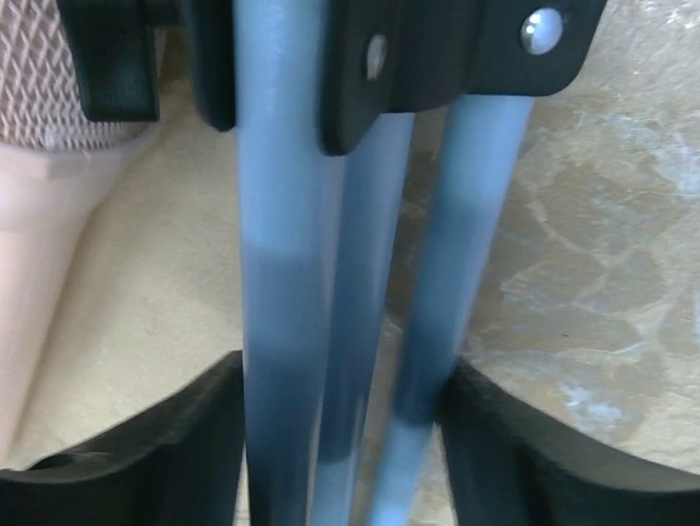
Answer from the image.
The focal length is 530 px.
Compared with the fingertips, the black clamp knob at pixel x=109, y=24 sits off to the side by 3 centimeters to the left.
